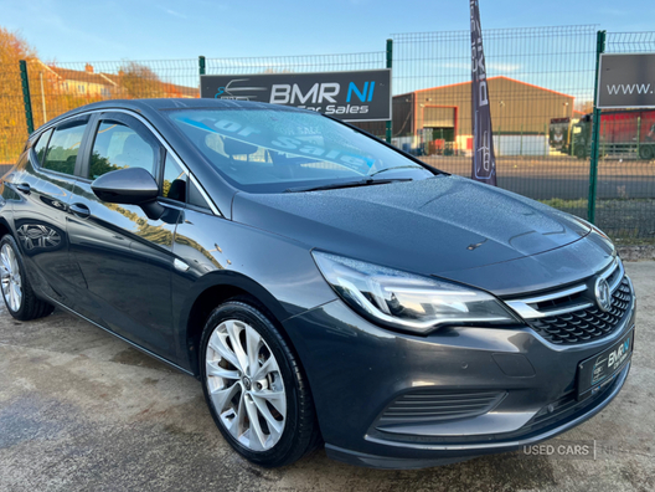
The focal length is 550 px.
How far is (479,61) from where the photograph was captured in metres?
6.57

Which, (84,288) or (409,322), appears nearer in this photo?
(409,322)

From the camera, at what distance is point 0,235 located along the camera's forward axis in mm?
4290

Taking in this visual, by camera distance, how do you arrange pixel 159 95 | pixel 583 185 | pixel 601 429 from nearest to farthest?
pixel 601 429 → pixel 159 95 → pixel 583 185

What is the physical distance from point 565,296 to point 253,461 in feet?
4.52

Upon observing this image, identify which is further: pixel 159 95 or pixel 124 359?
pixel 159 95

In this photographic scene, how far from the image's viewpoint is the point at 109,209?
2817 mm

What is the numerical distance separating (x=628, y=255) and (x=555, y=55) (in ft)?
8.23

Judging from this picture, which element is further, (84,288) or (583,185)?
(583,185)

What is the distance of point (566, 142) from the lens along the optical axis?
890 cm

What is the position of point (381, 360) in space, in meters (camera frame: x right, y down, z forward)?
(0.17, 0.37, 1.75)

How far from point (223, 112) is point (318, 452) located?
1.86 metres

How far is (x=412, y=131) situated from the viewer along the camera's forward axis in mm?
9287

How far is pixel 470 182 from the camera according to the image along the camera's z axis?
3073 millimetres

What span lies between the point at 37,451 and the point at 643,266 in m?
5.64

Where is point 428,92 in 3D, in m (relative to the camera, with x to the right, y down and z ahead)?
(1.42, -2.15, 7.66)

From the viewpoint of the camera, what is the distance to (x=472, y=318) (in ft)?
5.80

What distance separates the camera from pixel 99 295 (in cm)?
298

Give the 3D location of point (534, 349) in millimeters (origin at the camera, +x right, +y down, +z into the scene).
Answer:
(665, 333, 1779)

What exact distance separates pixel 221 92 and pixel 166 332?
17.5ft

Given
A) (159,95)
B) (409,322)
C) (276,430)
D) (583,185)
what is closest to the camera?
(409,322)

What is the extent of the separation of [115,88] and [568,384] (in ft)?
24.1

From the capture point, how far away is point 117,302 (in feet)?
9.34
